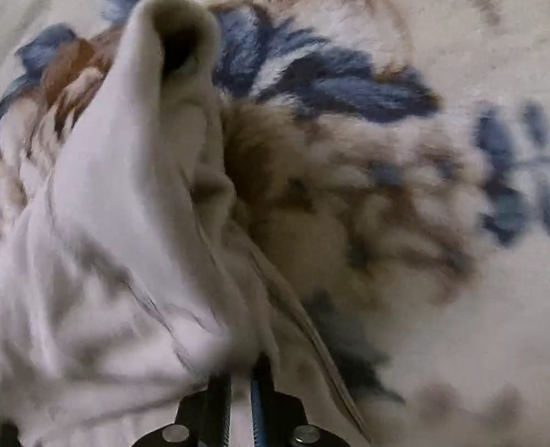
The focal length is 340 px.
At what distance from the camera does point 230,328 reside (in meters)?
0.101

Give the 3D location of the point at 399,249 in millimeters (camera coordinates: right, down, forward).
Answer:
(52, 9, 135)

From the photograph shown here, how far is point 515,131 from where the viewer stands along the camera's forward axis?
0.377 ft

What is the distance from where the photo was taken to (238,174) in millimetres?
151

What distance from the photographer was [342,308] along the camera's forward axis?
0.143 metres

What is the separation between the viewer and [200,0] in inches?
5.57

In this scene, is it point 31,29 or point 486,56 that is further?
point 31,29

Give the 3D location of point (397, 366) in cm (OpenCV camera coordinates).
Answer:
(5.7, 6.2, 13.8)

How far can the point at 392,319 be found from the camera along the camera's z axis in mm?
138

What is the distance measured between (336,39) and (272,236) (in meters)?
0.093

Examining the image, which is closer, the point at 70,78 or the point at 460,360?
the point at 460,360

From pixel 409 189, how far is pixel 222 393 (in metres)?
0.104

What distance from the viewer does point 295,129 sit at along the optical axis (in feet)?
0.463

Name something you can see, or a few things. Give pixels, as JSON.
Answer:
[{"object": "cream garment", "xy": [109, 259]}]

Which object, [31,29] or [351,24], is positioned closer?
[351,24]

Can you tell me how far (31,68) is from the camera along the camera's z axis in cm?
16.7

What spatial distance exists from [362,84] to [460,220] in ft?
0.222

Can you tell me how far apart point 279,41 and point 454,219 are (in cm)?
10.5
